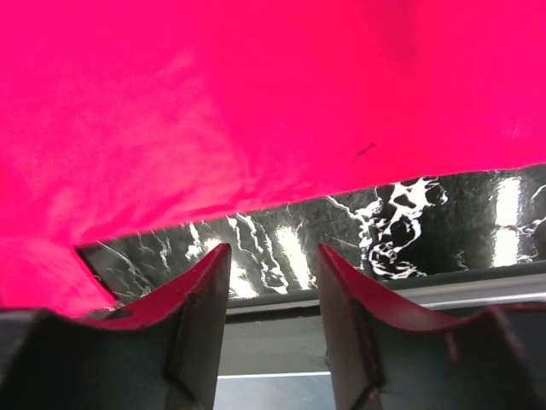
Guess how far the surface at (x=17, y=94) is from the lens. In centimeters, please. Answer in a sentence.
That's 23.0 cm.

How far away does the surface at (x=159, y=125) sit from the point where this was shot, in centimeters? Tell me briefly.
23.3 cm from the camera.

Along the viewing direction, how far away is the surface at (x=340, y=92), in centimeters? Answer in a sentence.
Its depth is about 20.3 cm.

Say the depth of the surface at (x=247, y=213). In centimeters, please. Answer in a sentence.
It's 27.7 cm away.

